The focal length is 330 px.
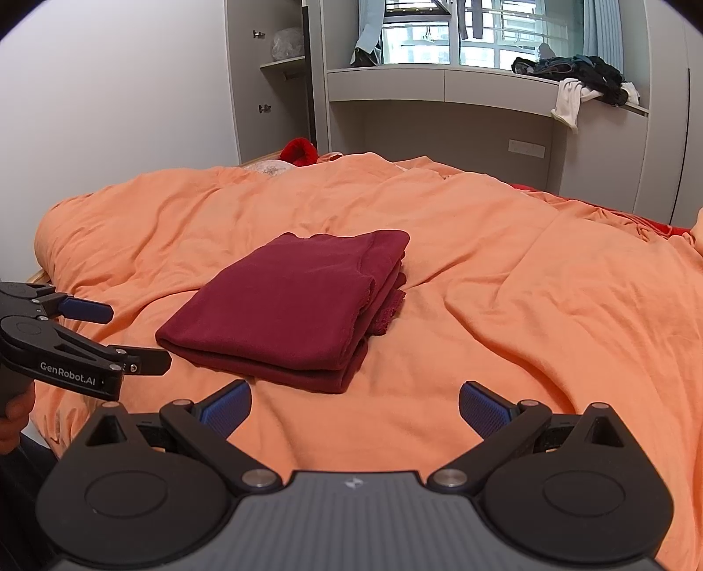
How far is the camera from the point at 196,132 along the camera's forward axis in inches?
66.39

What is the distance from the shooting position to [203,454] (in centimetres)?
6.4

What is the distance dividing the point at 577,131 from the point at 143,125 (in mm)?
2400

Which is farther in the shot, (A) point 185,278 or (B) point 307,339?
(A) point 185,278

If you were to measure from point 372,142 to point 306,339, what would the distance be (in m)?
2.57

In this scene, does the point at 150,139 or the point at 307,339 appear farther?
the point at 150,139

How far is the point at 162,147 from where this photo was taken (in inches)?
59.46

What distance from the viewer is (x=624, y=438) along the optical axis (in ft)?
0.21

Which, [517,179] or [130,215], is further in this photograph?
[517,179]

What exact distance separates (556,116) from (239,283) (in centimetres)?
180.2

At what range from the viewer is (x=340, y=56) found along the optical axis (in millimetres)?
1743

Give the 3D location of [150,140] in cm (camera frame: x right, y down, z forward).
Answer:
(-118.7, -96.9, 141.7)

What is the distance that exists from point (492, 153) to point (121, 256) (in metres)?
2.41

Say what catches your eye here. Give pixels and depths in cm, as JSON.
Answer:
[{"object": "orange duvet", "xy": [527, 307], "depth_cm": 28.8}]

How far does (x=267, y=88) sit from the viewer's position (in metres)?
2.05

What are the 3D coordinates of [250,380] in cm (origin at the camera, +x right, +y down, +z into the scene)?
(-8.9, 5.7, 25.6)

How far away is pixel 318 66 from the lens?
1.60 metres

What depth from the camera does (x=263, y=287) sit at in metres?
0.32
